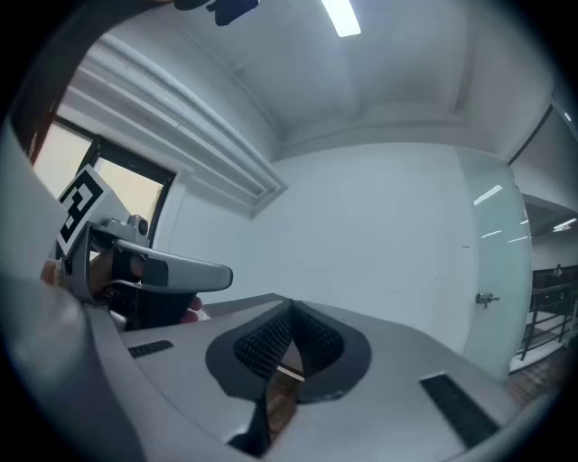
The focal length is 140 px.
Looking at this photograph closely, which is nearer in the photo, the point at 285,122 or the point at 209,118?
the point at 209,118

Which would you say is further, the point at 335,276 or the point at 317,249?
the point at 317,249

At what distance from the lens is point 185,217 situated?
4.170ft

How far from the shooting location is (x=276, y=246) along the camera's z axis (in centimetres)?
161.7

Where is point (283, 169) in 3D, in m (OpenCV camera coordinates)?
(-0.104, -0.943, 1.899)

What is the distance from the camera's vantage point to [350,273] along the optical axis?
118.3cm

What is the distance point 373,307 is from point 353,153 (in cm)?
168.9

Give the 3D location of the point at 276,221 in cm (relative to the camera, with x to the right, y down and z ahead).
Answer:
(-16.8, -15.2, 170.8)

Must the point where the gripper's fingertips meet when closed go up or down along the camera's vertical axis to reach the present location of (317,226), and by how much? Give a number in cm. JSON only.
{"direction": "up", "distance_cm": 12.5}

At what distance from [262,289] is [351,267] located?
103.1 cm

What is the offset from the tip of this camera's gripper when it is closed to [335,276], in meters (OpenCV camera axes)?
(0.435, 0.354, 1.131)

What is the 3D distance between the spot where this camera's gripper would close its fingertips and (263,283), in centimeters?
159.3

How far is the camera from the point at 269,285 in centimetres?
152.6

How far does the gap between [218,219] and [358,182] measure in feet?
5.55

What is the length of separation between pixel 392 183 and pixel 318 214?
0.86m

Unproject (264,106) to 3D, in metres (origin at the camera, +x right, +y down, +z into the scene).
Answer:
(-0.459, -2.236, 1.894)

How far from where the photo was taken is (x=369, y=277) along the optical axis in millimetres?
1100

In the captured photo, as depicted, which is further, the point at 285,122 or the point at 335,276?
the point at 285,122

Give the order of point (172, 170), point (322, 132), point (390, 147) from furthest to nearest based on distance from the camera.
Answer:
1. point (322, 132)
2. point (390, 147)
3. point (172, 170)

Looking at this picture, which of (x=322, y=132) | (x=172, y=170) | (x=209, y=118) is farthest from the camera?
(x=322, y=132)

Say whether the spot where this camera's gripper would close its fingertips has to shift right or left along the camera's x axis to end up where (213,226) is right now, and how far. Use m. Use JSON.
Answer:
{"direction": "left", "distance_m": 0.916}

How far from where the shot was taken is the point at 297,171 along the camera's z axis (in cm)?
176.5

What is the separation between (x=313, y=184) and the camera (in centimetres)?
160.2

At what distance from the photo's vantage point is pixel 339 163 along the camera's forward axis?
1.52 meters

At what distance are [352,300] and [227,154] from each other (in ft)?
6.41

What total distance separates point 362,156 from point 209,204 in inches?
74.96

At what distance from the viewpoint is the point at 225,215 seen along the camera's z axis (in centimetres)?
165.3
